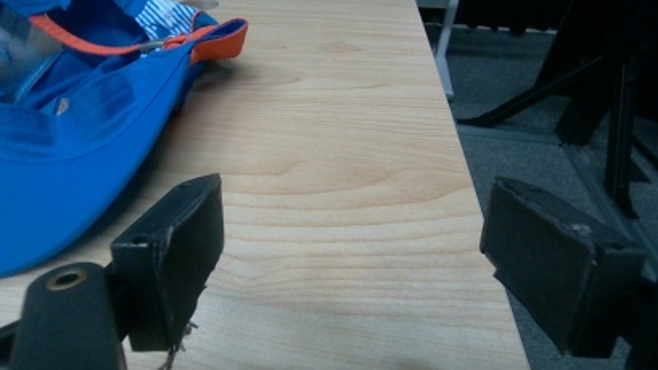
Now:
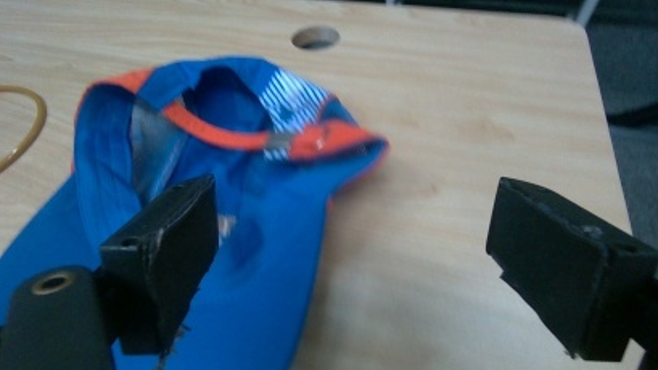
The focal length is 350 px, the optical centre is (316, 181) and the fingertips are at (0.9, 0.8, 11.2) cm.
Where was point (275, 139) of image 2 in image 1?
[151, 42]
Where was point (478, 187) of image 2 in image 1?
[334, 76]
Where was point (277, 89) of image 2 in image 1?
[153, 10]
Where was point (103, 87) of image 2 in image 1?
out of view
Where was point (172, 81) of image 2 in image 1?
[41, 0]
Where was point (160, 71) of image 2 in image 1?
out of view
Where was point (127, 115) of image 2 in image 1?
out of view
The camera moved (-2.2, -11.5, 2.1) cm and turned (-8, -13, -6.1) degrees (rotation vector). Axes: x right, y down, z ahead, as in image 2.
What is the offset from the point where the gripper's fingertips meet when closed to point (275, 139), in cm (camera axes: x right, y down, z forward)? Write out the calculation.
Match in image 1: (151, 42)
Lens distortion: small
With the camera's turn undone = (151, 42) rotated by (8, 13, 6.1) degrees = (250, -18)
Parallax in y = -18 - 139 = -157 px
Pixels from centre = -18 - 181 = -199 px
Depth = (focal length * move down - pixels from centre * move ahead) / parallax = (350 * (-11.5) - (-199) * 2.1) / (-157) = (-4025 - (-417.9)) / (-157) = -3607.1 / (-157) = 23.0 cm
Right of the camera = (x - centre x) * depth / focal length = (275 - 316) * 23.0 / 350 = -2.7 cm
Down from the camera = (y - centre y) * depth / focal length = (139 - 181) * 23.0 / 350 = -2.8 cm
Offset = (right, down, depth) - fingertips = (-2.7, -2.8, 23.0) - (0.9, 0.8, 11.2) = (-3.6, -3.6, 11.8) cm
Is that point where the fingertips would close? no
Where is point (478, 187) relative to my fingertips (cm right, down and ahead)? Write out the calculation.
Match in image 1: (334, 76)
Lens distortion: small
With the camera's turn undone = (334, 76) rotated by (8, 13, 6.1) degrees = (435, 21)
Parallax in y = 21 - 187 = -166 px
Pixels from centre = 21 - 181 = -160 px
Depth = (focal length * move down - pixels from centre * move ahead) / parallax = (350 * (-11.5) - (-160) * 2.1) / (-166) = (-4025 - (-336)) / (-166) = -3689 / (-166) = 22.2 cm
Right of the camera = (x - centre x) * depth / focal length = (478 - 316) * 22.2 / 350 = 10.3 cm
Down from the camera = (y - centre y) * depth / focal length = (187 - 181) * 22.2 / 350 = 0.4 cm
Offset = (right, down, depth) - fingertips = (10.3, 0.4, 22.2) - (0.9, 0.8, 11.2) = (9.4, -0.4, 11.0) cm
Is that point where the fingertips would close? no
